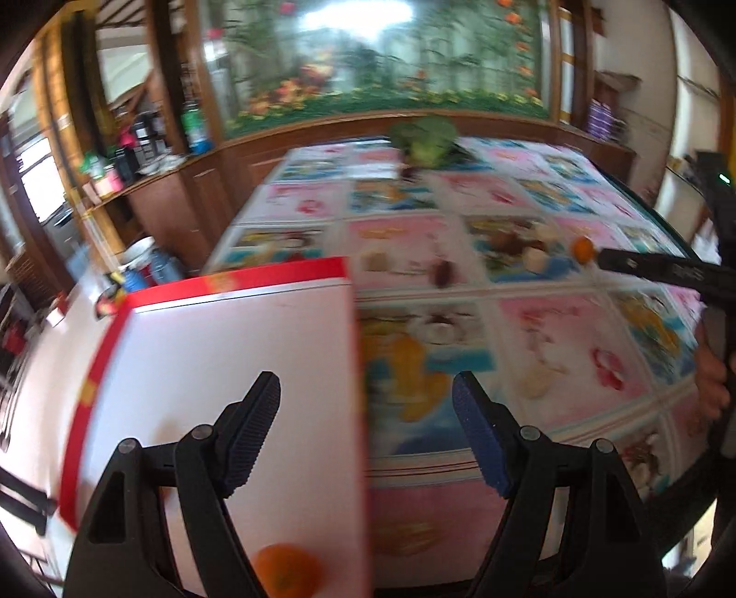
### At what distance from the camera does the red-rimmed white box seen at [221, 368] appear? [inches] Number only.
7.5

### Tell me the distance from the viewpoint to the point at [432, 84]. [inches] Number only.
39.1

### hey which is further back, the point at [328, 441] or the point at [531, 241]
point at [531, 241]

